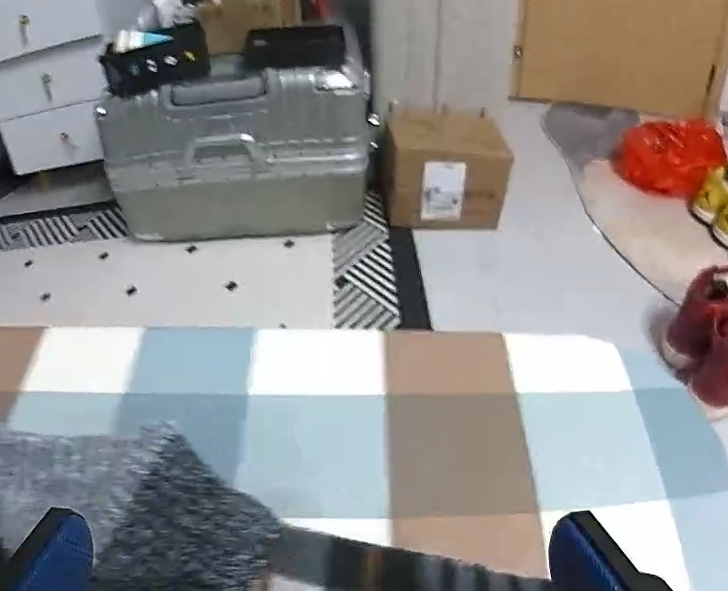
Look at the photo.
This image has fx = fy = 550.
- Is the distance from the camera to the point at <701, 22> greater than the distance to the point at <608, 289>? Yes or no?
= Yes.
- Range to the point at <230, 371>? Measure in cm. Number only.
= 25.4
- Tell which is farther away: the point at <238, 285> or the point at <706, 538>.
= point at <238, 285>
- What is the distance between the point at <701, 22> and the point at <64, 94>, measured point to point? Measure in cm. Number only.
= 181.7
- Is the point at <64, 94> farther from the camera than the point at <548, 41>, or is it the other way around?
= point at <548, 41>
